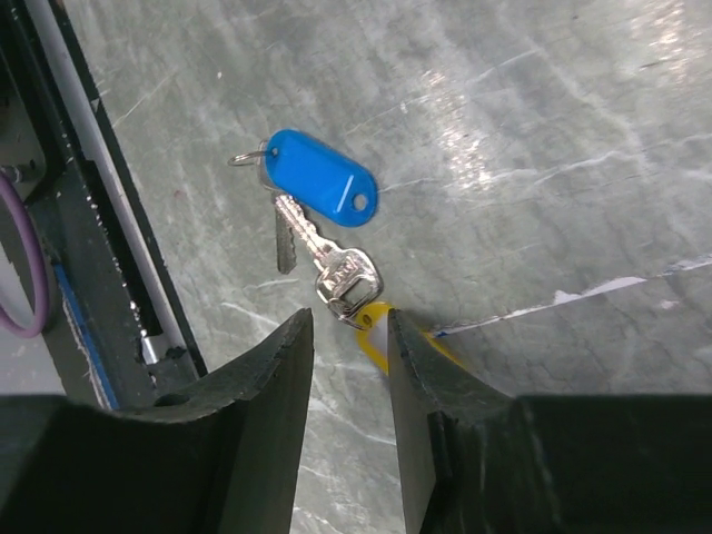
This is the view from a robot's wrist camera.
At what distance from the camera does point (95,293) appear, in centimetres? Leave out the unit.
25.7
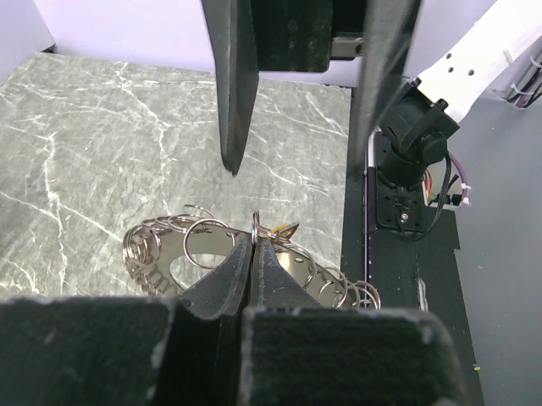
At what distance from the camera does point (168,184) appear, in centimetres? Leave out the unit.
50.8
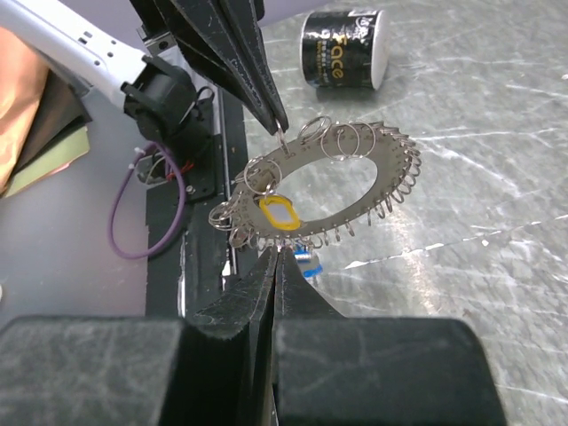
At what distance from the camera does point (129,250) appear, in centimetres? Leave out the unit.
49.4
